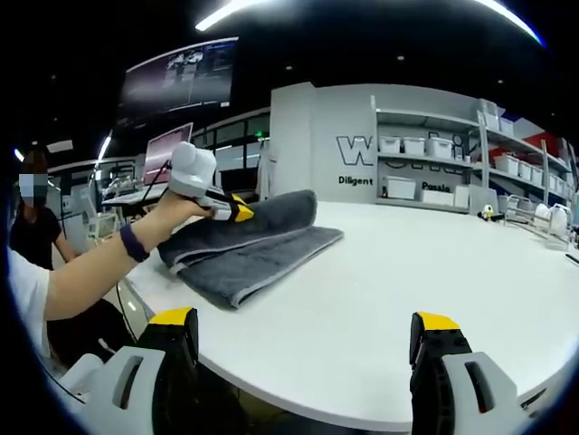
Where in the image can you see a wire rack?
[534,217]

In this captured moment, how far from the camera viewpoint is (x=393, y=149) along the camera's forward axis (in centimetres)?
205.0

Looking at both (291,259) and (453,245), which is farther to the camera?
(453,245)

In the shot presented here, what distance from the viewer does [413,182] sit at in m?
2.101

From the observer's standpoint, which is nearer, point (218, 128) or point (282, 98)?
point (282, 98)

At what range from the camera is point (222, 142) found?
4.020m

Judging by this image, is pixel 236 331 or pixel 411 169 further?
pixel 411 169

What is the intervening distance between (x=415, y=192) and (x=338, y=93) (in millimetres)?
1997

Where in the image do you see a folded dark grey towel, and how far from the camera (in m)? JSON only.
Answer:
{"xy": [249, 249], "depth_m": 0.330}

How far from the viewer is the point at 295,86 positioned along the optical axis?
254.7 cm

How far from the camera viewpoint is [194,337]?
89 mm

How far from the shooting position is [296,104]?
8.605 feet

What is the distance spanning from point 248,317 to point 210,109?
2.267 feet

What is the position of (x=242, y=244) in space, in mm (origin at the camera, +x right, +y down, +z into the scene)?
(-113, 32, 350)

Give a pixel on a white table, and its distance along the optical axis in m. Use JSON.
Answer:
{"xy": [389, 299], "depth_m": 0.200}

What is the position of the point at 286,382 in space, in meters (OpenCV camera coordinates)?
(-0.011, 0.110, 0.101)

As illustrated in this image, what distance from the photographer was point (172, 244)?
0.268 meters

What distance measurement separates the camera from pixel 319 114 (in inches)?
107.72

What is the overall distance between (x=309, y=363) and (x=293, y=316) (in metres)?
0.063

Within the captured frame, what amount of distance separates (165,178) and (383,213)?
0.950 metres
